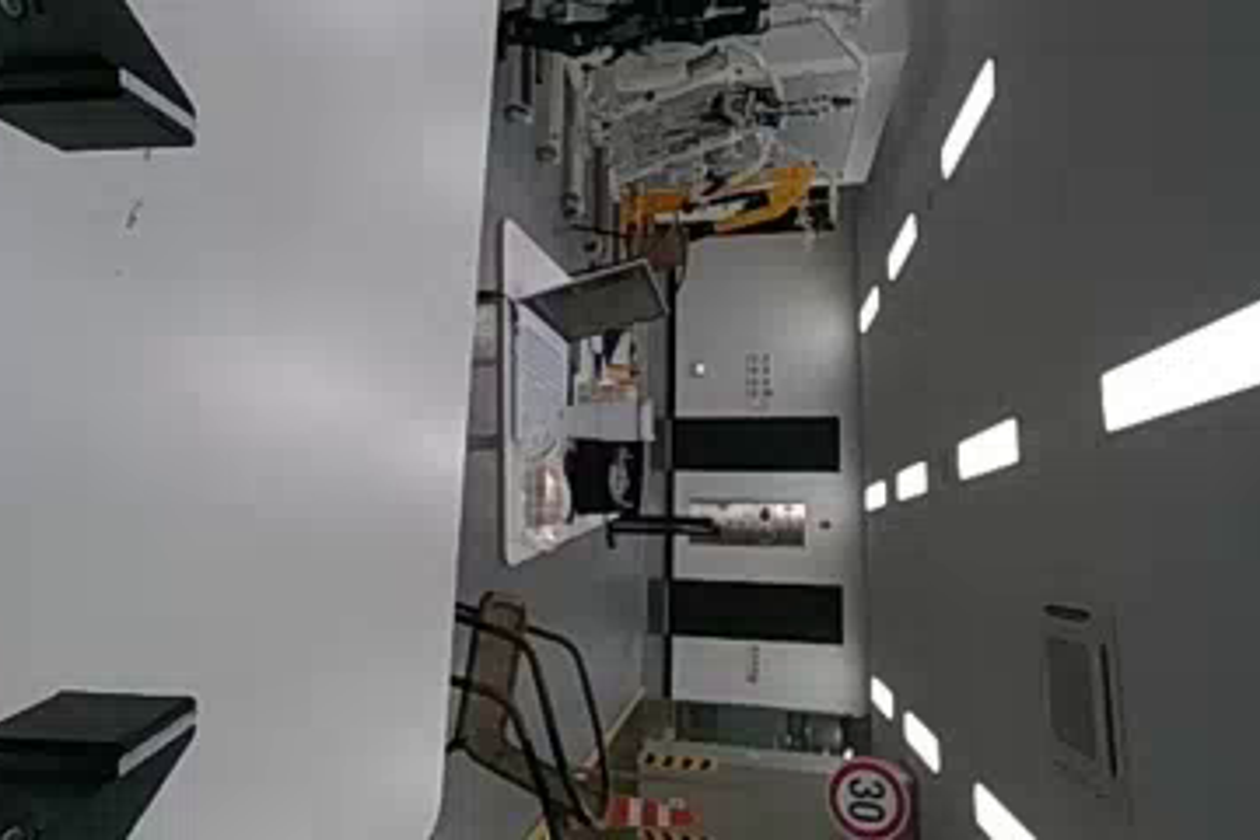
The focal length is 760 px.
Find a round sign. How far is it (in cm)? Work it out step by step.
Position in the image: (866, 785)
Edges: (831, 799), (908, 799)
Span in the image = 908 - 831 = 77 px
Actual span: about 43.3 cm
Distance from the camera = focal length * actual span / span in the image = 760 * 43.3 / 77 = 427.4 cm
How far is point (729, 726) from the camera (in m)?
9.295
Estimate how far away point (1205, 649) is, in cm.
276.3
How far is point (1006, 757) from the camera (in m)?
4.776
